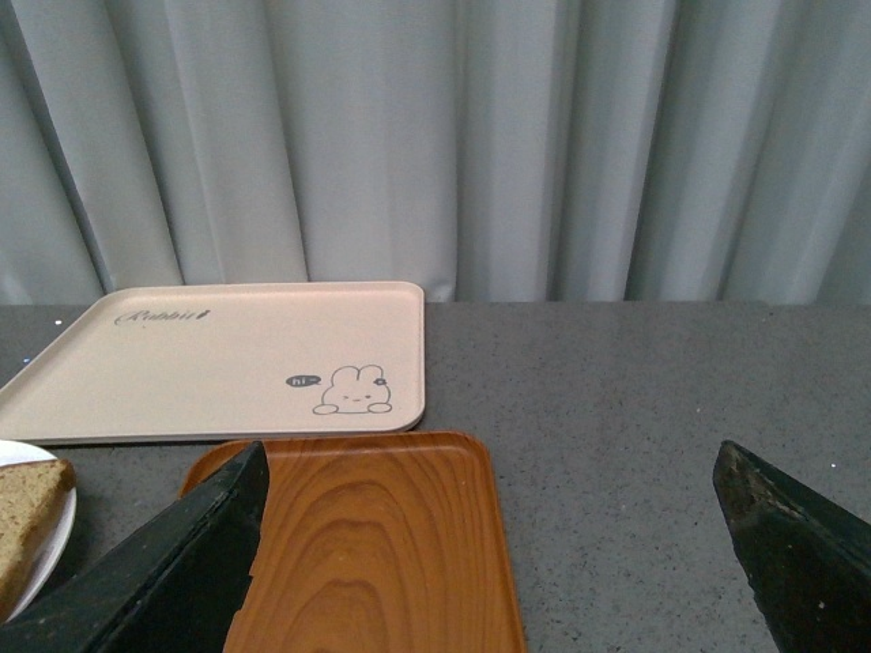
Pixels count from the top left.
fingertip-to-wood-grain tray at (383, 558) lateral offset (m; count right as positive) ... -0.042
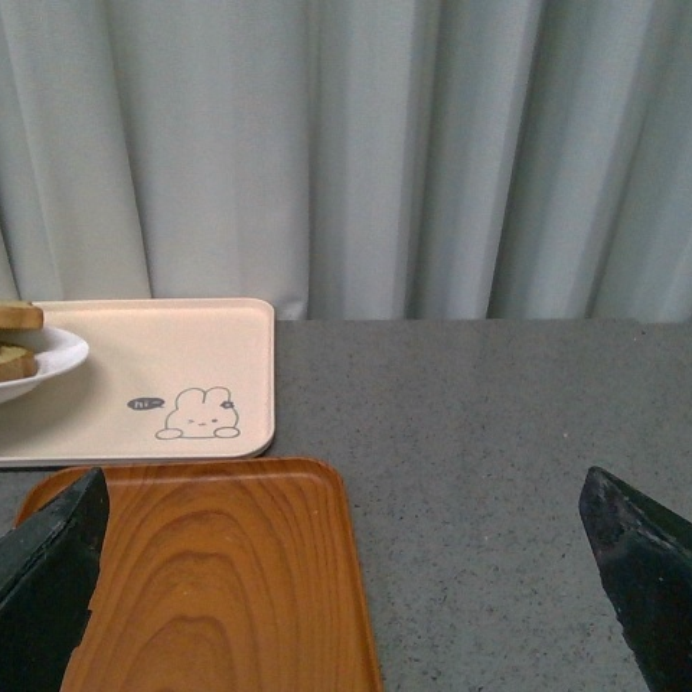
fingertip-to-wood-grain tray at (229, 591) lateral offset (m; count right as positive) ... -0.042
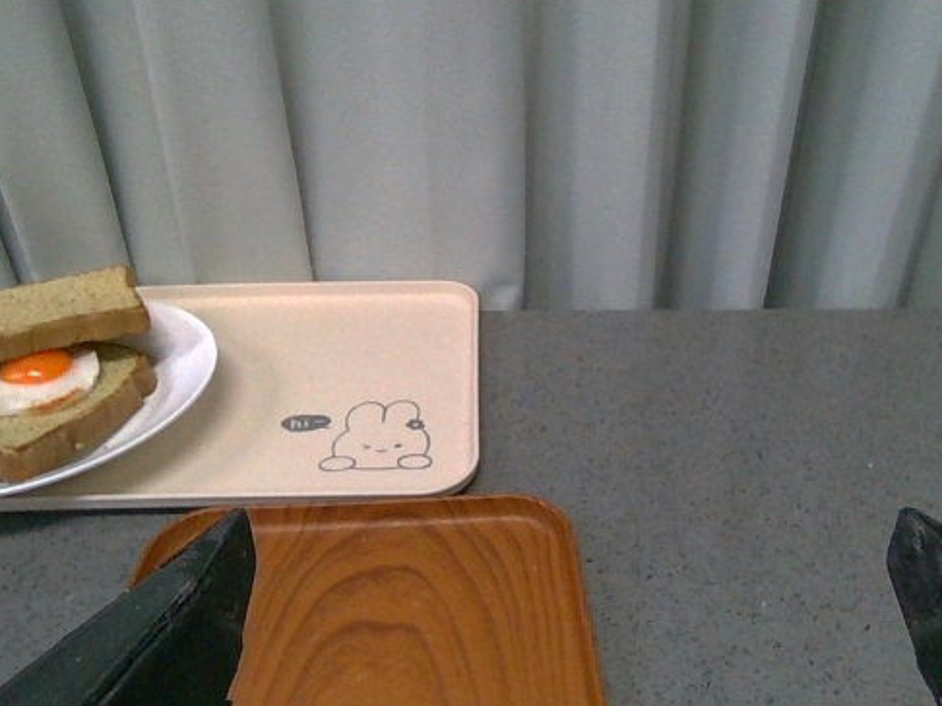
fingertip-to-wood-grain tray at (417, 670) lateral offset (m; positive means right) ... -0.042
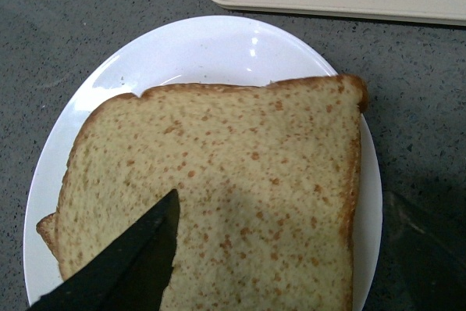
fingertip-to-plate at (214, 48) lateral offset (m; use signs: + is right) ... -0.031
